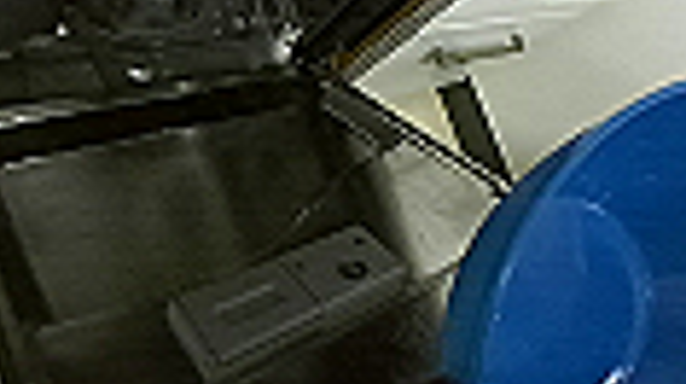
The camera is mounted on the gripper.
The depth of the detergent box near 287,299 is 475 mm.
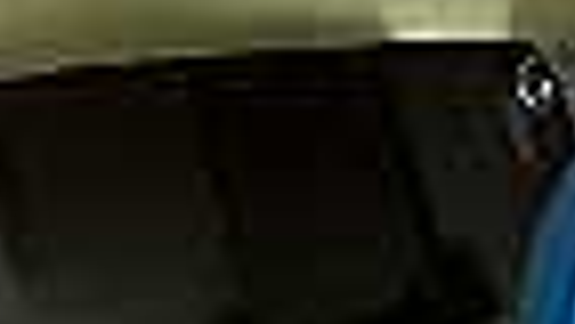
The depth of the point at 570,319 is 177 mm.
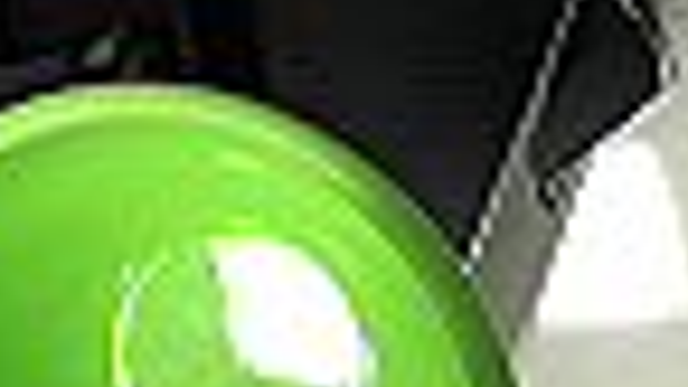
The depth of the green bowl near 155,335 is 192 mm.
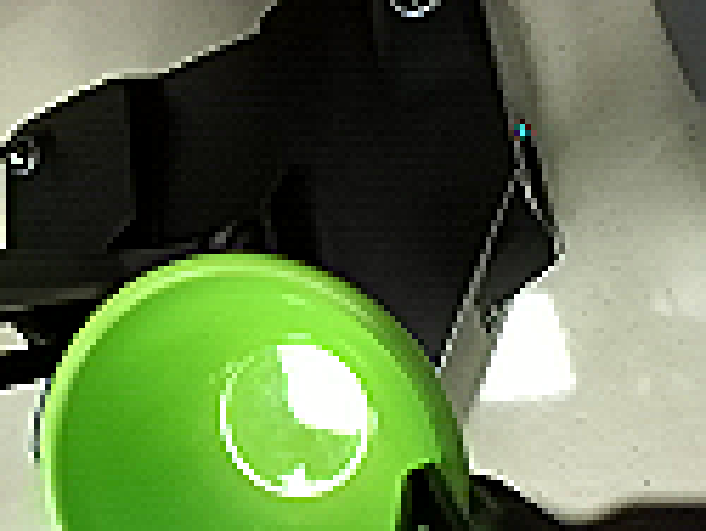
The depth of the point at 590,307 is 680 mm.
